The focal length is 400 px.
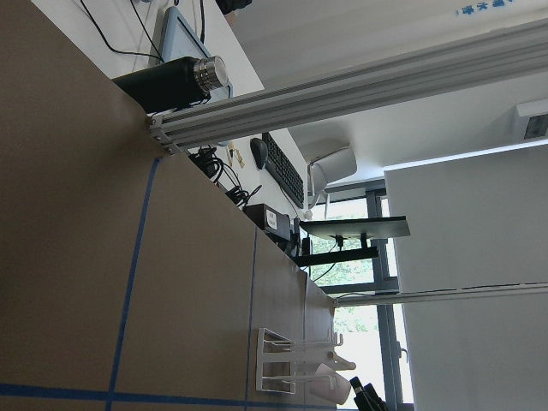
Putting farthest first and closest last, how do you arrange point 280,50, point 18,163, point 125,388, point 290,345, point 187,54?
1. point 280,50
2. point 290,345
3. point 187,54
4. point 125,388
5. point 18,163

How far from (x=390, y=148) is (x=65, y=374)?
2672 mm

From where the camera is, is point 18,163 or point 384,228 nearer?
point 18,163

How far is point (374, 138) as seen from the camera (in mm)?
2710

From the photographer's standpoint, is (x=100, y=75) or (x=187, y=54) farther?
(x=187, y=54)

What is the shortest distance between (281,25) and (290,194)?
163.4 centimetres

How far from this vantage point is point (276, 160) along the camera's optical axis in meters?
1.484

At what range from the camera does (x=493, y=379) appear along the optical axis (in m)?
2.284

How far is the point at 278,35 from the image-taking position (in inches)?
110.09

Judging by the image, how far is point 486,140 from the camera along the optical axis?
8.891 ft

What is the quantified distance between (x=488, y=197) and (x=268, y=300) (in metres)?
2.271

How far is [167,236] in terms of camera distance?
2.087ft

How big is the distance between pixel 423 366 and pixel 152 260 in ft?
7.680

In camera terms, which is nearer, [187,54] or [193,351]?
[193,351]

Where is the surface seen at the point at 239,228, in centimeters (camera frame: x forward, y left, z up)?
(89.3, 7.9, -4.6)

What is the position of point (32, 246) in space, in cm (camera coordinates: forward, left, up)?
(41.3, 25.1, -4.0)

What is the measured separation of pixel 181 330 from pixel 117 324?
5.57 inches

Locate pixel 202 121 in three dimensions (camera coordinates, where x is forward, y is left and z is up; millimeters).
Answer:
(590, 106, 128)

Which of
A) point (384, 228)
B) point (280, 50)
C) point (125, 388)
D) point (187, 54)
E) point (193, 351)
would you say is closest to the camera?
point (125, 388)

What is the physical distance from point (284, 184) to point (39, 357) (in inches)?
47.20

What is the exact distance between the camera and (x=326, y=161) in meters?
2.688

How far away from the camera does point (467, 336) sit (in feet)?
7.897

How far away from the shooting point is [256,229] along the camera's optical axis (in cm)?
98.4
